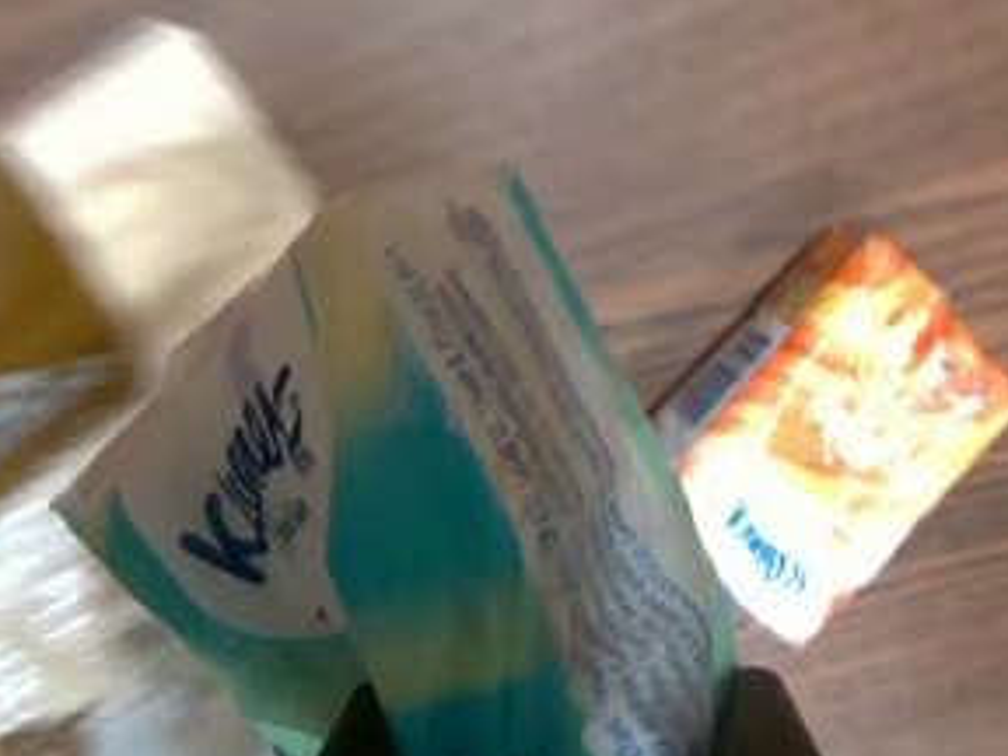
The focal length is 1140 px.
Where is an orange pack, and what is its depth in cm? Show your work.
Pixel: (848, 397)
Edge pixels: (725, 337), (917, 516)
Span in the image = sqrt((917 - 725)^2 + (516 - 337)^2) = 262 px
Physical span: about 5.8 cm
Depth = focal length * physical span / span in the image = 1140 * 5.8 / 262 = 25.2 cm
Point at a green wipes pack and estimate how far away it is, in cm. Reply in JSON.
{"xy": [379, 502], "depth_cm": 8.3}
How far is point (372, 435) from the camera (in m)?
0.08
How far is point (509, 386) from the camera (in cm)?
8.7
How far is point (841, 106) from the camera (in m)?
0.26
